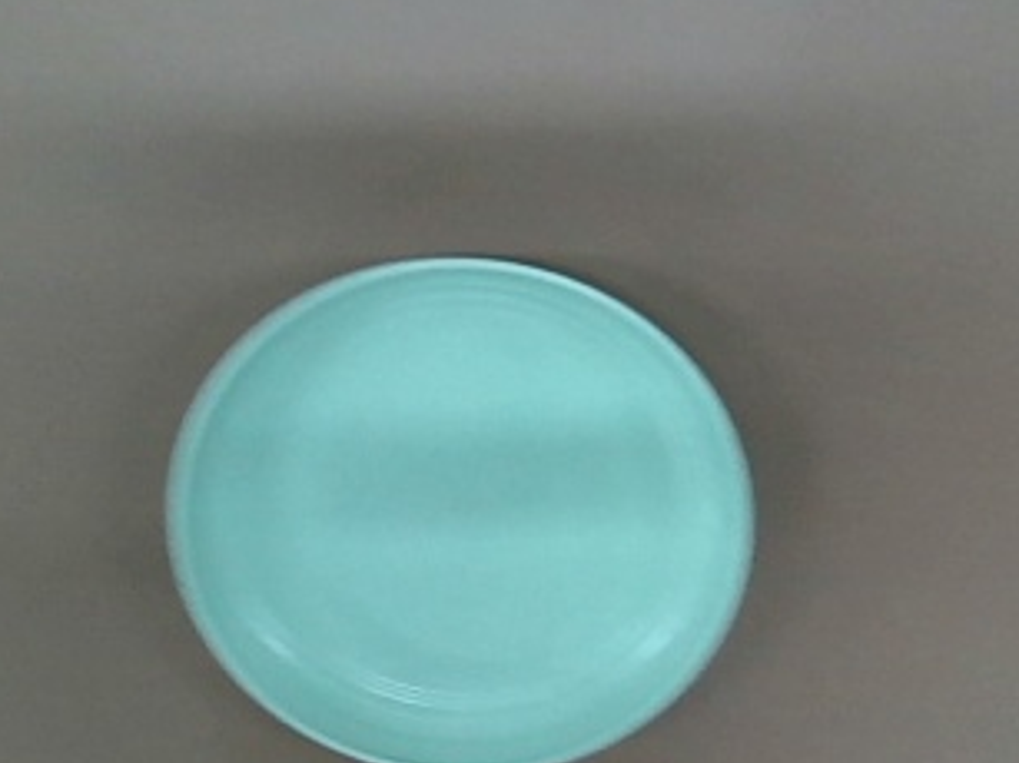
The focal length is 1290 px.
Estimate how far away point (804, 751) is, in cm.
51.8
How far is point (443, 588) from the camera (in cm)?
47.8
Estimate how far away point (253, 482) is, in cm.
45.4
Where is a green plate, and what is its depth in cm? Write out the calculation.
Pixel: (459, 489)
Endpoints: (170, 517), (751, 517)
Span in the image = 751 - 170 = 581 px
True span: about 20.0 cm
Depth = focal length * true span / span in the image = 1290 * 20.0 / 581 = 44.4 cm
